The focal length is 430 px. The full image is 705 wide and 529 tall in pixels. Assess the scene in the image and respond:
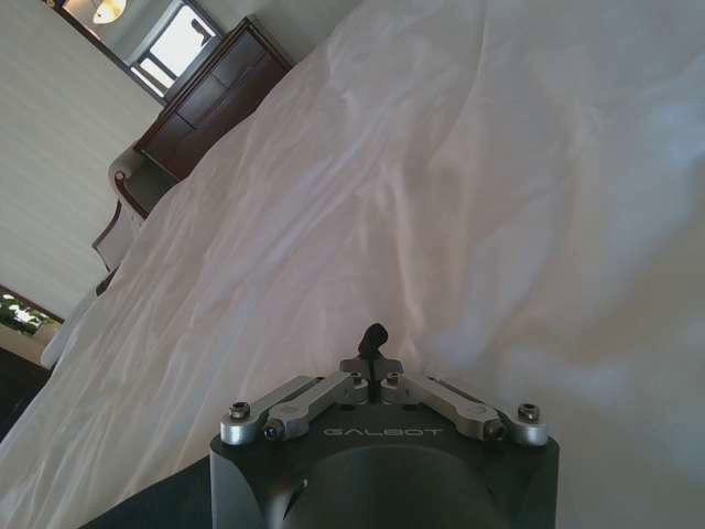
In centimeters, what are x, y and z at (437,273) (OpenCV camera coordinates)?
(5.3, 0.3, 25.5)

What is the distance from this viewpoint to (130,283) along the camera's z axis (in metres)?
0.987

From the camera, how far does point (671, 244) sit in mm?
172

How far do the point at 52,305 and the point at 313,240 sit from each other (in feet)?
15.022

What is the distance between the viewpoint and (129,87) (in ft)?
10.345

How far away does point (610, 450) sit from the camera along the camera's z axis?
0.473 ft

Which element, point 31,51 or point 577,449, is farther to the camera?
point 31,51

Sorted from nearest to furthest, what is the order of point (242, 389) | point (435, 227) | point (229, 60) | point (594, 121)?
point (594, 121)
point (435, 227)
point (242, 389)
point (229, 60)

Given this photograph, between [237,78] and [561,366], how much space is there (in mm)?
2996

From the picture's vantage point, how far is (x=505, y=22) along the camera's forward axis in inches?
15.61

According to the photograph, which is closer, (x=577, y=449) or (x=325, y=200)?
(x=577, y=449)

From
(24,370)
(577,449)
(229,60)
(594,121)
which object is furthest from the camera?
(24,370)

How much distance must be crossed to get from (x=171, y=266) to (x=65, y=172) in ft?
11.176

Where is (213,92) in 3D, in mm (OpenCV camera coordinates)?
(-878, -1150, 2795)

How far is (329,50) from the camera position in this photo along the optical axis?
1.070 meters

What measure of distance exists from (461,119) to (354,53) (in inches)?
19.48

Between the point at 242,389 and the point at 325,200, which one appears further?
the point at 325,200

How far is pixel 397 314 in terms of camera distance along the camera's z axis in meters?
0.264

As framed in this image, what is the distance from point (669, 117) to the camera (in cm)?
20.5

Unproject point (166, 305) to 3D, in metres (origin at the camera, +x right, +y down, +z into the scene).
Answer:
(-0.252, 0.052, 0.598)

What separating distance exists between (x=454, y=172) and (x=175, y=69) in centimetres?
340.6

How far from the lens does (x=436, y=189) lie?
302 millimetres

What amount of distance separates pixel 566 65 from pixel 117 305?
2.989 feet
